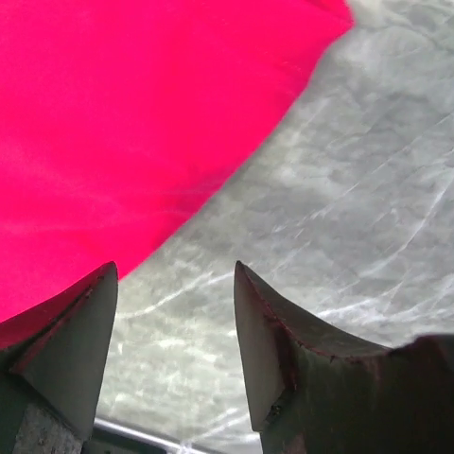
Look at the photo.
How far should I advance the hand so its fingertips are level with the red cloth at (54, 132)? 1.8 inches
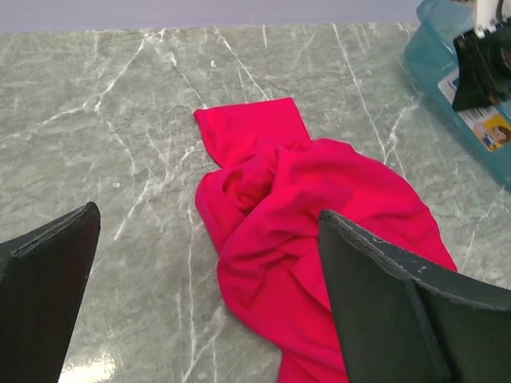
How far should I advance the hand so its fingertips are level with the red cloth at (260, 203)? 5.0 inches
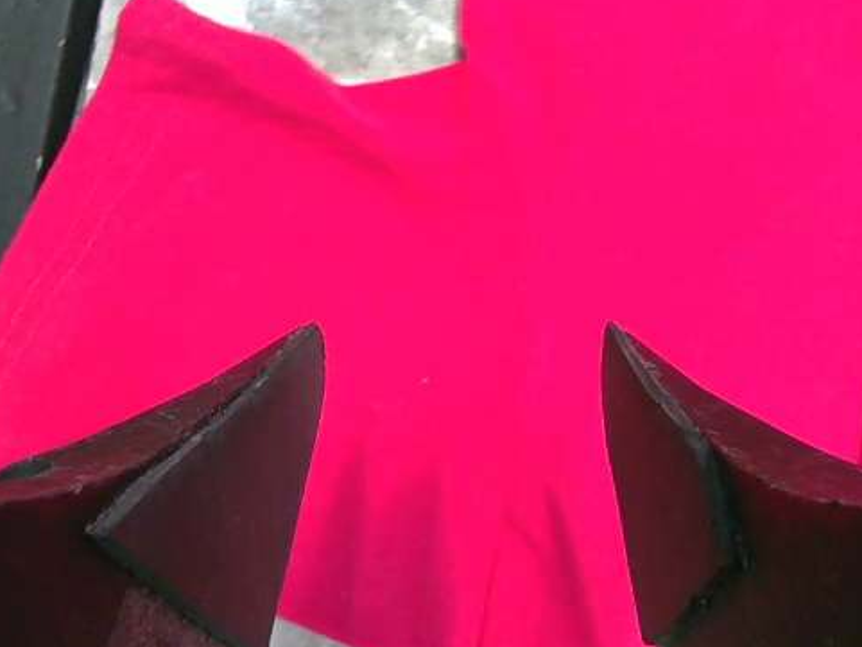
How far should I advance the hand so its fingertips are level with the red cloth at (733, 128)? 4.8 inches
